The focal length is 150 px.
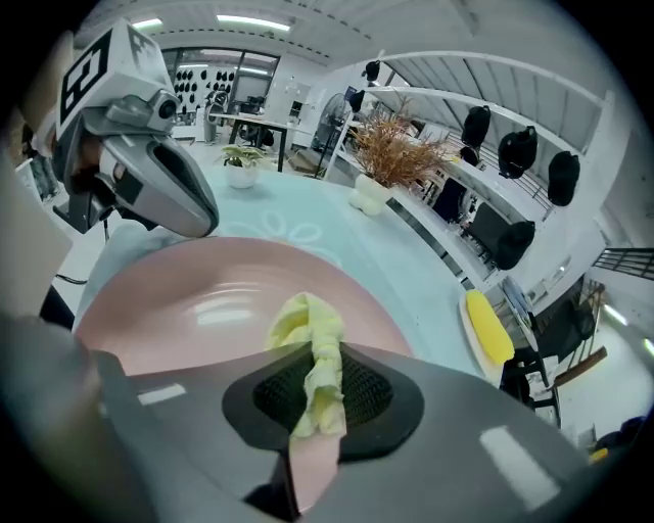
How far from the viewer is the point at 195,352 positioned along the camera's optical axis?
0.081 m

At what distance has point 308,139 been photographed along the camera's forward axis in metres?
3.395

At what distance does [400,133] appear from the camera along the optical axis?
22.0 cm

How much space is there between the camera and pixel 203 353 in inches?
3.26

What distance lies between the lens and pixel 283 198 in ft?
0.891

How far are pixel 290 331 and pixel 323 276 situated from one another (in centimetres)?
5.8

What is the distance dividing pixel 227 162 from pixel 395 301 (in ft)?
1.116

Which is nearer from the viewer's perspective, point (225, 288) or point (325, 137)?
point (225, 288)

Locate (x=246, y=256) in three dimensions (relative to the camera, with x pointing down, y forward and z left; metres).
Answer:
(-0.006, 0.129, 0.071)

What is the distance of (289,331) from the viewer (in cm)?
11.6

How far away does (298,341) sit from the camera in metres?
0.108

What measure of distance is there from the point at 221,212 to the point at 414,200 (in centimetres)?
132.0

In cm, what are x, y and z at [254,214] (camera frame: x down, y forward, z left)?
(-7.5, 21.3, 10.7)

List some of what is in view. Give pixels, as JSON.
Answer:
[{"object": "yellow cloth", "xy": [326, 352]}]

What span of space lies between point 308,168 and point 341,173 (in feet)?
2.392

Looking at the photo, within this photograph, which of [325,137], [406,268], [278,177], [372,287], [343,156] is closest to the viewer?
[372,287]

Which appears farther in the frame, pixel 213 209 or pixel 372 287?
pixel 372 287

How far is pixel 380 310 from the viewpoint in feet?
0.428
